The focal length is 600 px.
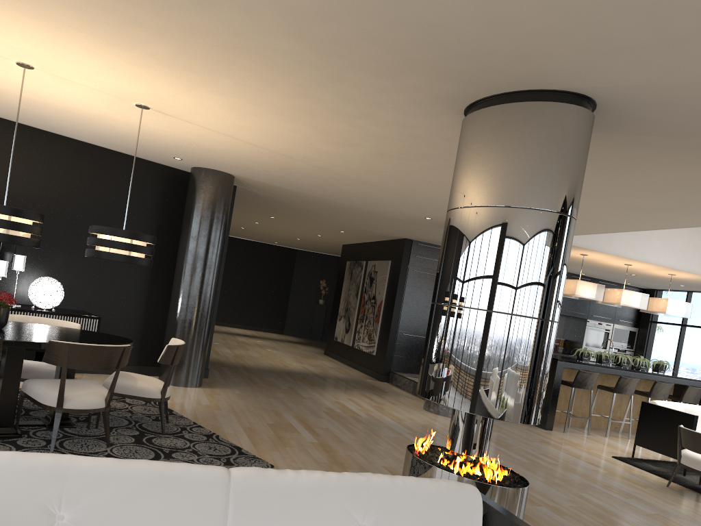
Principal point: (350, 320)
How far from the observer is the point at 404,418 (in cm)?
798

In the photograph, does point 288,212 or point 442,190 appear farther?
point 288,212

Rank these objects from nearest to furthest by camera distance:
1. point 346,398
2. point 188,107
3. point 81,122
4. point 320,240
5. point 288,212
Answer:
point 188,107 → point 81,122 → point 346,398 → point 288,212 → point 320,240

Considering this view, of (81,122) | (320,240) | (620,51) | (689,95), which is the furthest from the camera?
(320,240)

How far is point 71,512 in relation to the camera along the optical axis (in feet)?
5.87

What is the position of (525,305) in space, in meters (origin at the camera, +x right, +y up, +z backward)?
(0.97, 0.08, -3.34)

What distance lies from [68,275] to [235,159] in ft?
8.09

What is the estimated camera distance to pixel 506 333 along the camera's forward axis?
11.0 feet

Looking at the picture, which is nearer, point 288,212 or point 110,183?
point 110,183

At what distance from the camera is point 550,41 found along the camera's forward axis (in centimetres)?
277

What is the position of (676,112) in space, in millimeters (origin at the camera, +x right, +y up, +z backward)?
(1806, 1153, -3346)

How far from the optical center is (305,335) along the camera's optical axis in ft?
62.8

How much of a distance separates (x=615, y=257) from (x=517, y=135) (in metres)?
6.66

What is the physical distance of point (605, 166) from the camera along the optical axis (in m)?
4.58

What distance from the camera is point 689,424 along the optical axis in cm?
714

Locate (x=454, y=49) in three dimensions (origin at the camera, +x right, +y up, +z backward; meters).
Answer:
(0.52, 1.36, -3.02)

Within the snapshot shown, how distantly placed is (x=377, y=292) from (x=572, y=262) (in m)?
3.71

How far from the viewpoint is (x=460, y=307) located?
3.55 metres

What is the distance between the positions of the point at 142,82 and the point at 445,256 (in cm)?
260

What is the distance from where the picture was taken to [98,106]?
532cm

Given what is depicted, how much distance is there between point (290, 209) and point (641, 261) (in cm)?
557

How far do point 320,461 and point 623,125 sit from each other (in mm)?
3439

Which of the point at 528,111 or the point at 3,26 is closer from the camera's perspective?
the point at 528,111
